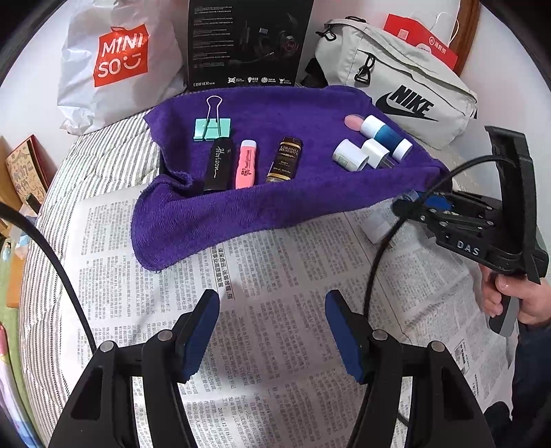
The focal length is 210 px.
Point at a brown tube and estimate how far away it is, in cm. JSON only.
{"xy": [286, 159], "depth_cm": 19.6}
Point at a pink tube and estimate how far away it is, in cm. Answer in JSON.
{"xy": [246, 164], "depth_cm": 18.2}
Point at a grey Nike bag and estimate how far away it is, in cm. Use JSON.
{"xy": [406, 90], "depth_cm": 25.7}
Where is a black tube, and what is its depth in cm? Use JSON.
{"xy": [219, 165], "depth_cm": 17.9}
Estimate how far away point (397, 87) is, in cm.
26.1
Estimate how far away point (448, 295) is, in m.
0.151
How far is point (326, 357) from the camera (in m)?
0.120
